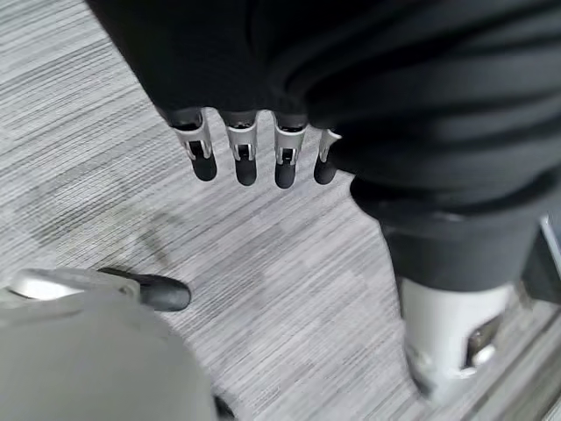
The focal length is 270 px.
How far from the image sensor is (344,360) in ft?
2.17

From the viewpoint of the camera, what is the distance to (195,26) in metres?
0.05

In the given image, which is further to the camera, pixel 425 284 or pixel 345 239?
pixel 345 239

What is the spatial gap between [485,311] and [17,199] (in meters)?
0.74

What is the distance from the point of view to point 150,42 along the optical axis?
0.201 ft

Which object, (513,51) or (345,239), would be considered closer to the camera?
(513,51)

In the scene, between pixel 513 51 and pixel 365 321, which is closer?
pixel 513 51

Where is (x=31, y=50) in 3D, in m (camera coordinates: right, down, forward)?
(-0.527, -0.365, 0.558)

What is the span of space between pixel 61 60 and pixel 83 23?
0.316 feet

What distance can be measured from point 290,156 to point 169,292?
1.560 ft

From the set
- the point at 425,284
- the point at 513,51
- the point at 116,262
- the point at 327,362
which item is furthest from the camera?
the point at 327,362

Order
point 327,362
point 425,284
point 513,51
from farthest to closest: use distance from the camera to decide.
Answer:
point 327,362 → point 425,284 → point 513,51

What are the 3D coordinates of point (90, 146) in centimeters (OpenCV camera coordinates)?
(-40.3, -16.5, 56.8)

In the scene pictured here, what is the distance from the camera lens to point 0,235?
1.713 ft

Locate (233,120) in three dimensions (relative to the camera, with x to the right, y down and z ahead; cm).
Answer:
(-2.5, -5.0, 12.9)

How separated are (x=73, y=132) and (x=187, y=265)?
356 millimetres

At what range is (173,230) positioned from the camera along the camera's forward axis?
59.2 cm

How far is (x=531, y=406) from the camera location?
2.560 ft

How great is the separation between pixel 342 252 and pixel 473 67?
65.4 cm

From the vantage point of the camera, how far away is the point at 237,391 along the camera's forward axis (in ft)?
1.98

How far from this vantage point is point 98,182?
567mm

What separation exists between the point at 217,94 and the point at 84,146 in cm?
64.3

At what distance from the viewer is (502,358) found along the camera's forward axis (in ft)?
2.50
